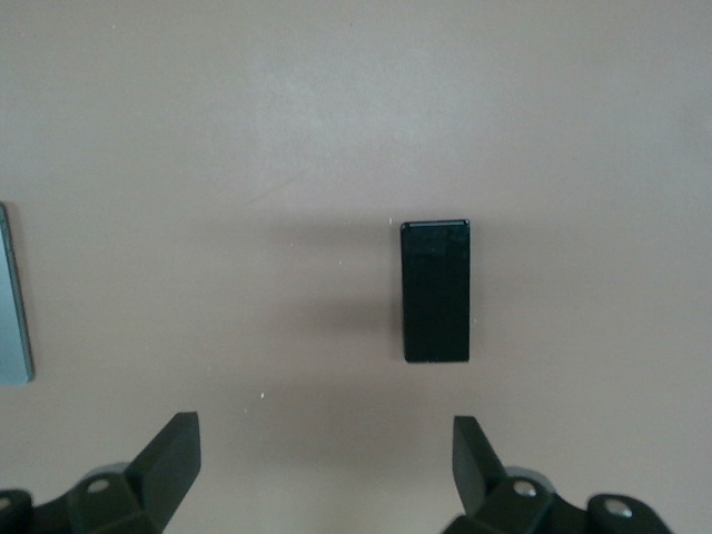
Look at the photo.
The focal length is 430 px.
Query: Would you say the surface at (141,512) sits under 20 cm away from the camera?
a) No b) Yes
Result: b
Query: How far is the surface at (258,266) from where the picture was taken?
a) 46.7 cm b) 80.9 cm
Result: a
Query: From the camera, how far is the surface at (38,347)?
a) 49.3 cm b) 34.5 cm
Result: a
